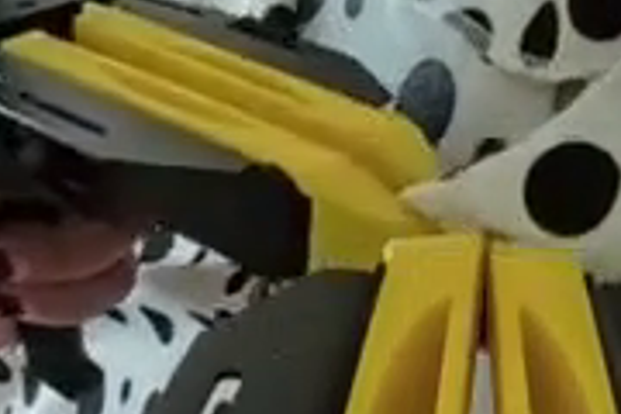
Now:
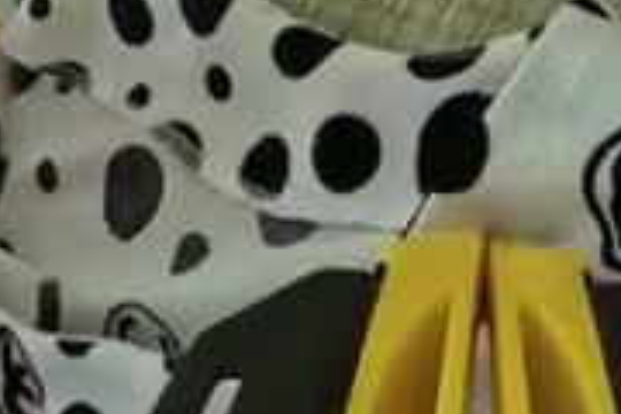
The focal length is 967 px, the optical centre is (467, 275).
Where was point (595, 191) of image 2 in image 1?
out of view
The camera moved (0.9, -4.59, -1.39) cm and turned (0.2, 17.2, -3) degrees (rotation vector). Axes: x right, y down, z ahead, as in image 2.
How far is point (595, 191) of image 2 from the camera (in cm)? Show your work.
In image 1: out of view, so can't triangulate
Depth ≈ 18.0 cm
